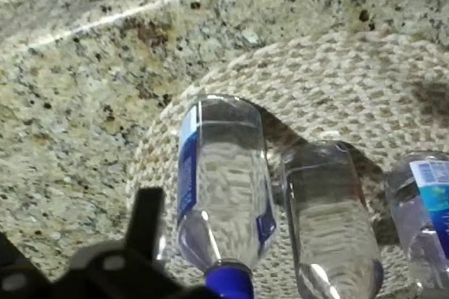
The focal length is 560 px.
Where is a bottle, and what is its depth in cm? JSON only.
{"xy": [332, 235], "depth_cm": 43.3}
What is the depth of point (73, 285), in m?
0.115
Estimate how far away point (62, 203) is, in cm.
55.1
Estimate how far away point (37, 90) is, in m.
0.457
